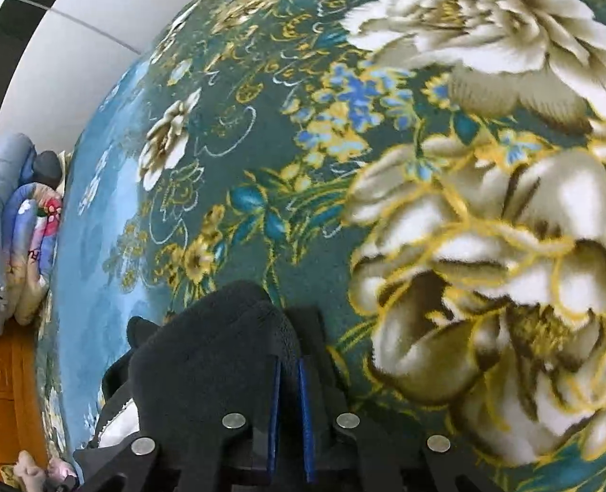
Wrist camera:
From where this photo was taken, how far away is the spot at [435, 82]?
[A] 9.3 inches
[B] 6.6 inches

B

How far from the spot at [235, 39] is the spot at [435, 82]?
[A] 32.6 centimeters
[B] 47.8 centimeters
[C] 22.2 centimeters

A

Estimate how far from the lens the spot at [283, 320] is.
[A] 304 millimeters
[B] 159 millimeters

B

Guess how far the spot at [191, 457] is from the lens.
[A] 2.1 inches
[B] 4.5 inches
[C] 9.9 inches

A

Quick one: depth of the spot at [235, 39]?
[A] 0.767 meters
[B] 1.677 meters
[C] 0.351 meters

C

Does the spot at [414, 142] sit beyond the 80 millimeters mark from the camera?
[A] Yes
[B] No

A

